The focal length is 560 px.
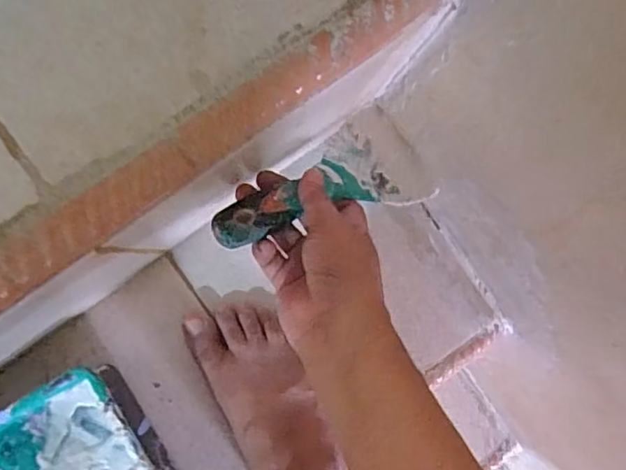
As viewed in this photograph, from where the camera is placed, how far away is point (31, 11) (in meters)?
0.272

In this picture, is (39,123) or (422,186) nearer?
(39,123)

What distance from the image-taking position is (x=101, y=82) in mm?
271

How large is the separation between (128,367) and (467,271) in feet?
1.078

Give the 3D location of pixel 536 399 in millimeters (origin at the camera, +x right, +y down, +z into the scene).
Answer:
(255, 187, 630)

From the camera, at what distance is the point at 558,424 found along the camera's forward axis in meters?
0.610

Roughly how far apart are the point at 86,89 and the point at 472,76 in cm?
22.4

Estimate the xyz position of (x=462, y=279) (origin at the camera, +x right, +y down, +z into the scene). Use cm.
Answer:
(14.5, 4.3, 54.1)

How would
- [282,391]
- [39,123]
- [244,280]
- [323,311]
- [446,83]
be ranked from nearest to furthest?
[39,123] < [323,311] < [446,83] < [282,391] < [244,280]

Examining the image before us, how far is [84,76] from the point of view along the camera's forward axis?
270 mm

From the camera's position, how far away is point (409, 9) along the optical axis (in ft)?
0.967

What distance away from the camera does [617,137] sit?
0.269 m

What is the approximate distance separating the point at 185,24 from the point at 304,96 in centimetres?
6.8

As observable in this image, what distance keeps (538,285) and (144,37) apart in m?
0.345

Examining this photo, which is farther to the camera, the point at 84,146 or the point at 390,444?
the point at 390,444

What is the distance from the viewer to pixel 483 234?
1.563ft

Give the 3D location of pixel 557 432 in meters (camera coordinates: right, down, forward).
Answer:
(0.277, 0.224, 0.628)

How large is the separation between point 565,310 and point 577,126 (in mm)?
196

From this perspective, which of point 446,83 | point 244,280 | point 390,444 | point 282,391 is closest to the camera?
point 390,444

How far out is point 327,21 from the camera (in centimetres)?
28.6

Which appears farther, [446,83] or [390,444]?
[446,83]

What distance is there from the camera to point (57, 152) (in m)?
0.266

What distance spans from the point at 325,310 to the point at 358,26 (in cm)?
16.5
